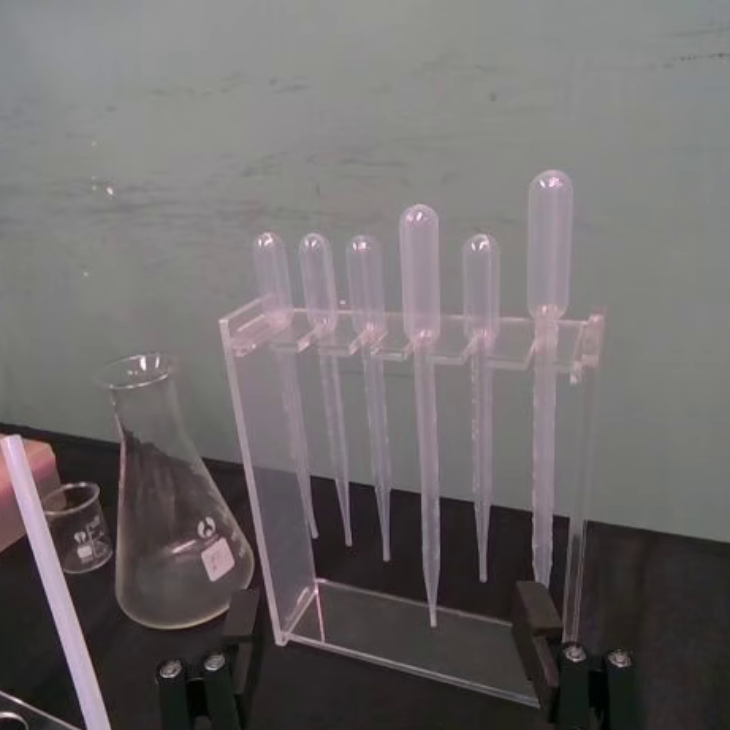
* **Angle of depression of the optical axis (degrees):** 22
